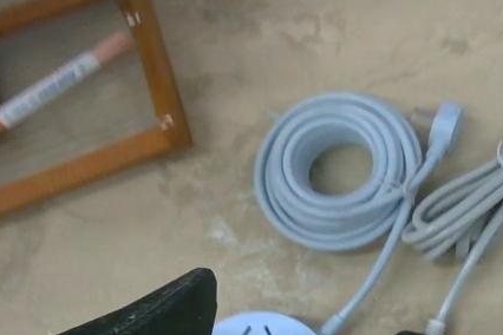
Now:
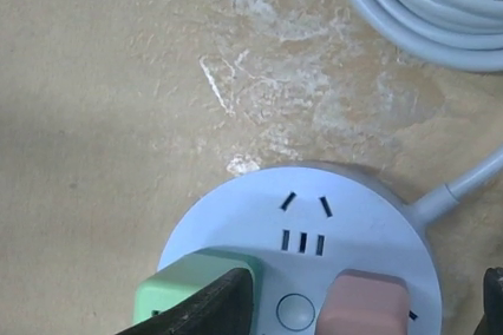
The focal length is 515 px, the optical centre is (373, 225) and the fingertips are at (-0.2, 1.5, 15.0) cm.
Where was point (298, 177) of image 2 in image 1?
[251, 316]
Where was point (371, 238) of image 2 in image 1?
out of view
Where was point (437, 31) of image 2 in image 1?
[317, 234]
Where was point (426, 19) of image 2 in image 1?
[310, 229]
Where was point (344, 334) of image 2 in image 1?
out of view
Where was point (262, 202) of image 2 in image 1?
[232, 334]
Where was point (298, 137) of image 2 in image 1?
[254, 305]
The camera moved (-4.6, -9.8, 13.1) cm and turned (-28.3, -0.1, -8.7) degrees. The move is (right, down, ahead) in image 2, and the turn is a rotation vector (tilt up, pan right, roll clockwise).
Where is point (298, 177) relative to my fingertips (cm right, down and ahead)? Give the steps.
Same point in image 1: (251, 316)
Lens distortion: small
Corrected for the turn = (251, 316) rotated by (28.3, 0.1, 8.7) degrees = (254, 35)
Shift in y = 35 − 177 = -142 px
Pixels from centre = 35 − 225 = -190 px
Depth = (focal length × move down − pixels from centre × move ahead) ÷ shift = (515 × (-9.8) − (-190) × 13.1) ÷ (-142) = (-5047 − (-2489)) ÷ (-142) = -2558 ÷ (-142) = 18.0 cm
Right of the camera = (x − centre x) × depth ÷ focal length = (298 − 373) × 18.0 ÷ 515 = -2.6 cm
Down from the camera = (y − centre y) × depth ÷ focal length = (177 − 225) × 18.0 ÷ 515 = -1.7 cm
From the fingertips = (right, down, depth) − fingertips = (-2.6, -1.7, 18.0) − (-0.2, 1.5, 15.0) = (-2.4, -3.2, 3.0) cm
Between the fingers? no
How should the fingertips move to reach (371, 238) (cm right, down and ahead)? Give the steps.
Same point in image 1: out of view, so can't triangulate
Estimated depth ≈ 18.2 cm
Right of the camera = (x − centre x) × depth ÷ focal length = (371 − 373) × 18.2 ÷ 515 = -0.1 cm
Down from the camera = (y − centre y) × depth ÷ focal length = (238 − 225) × 18.2 ÷ 515 = 0.5 cm
From the fingertips = (right, down, depth) − fingertips = (-0.1, 0.5, 18.2) − (-0.2, 1.5, 15.0) = (0.1, -1.0, 3.2) cm
Between the fingers? no
